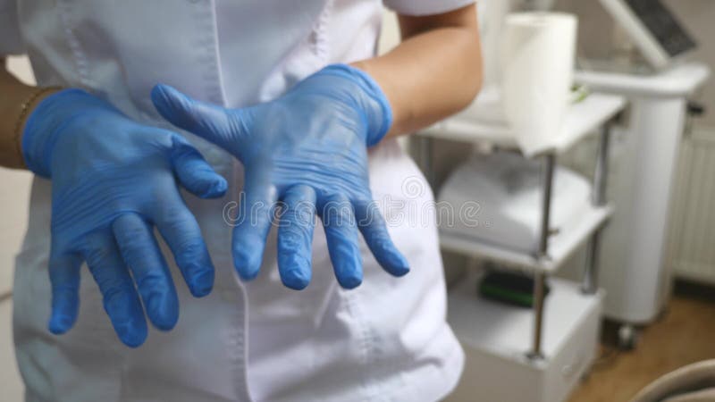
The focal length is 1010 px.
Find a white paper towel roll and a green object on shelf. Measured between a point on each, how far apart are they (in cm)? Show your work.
White paper towel roll: pixel (537, 75), depth ≈ 163.5 cm
Green object on shelf: pixel (508, 288), depth ≈ 197.5 cm
Offset in the image plane ≈ 37.5 cm
Depth offset = 197.5 - 163.5 = 34.0 cm
Distance = sqrt(offset in the image plane^2 + depth offset^2) = sqrt(37.5^2 + 34.0^2) = 50.6 cm
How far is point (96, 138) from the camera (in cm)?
105.6
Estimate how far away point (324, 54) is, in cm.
113.2
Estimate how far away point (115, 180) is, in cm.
104.6
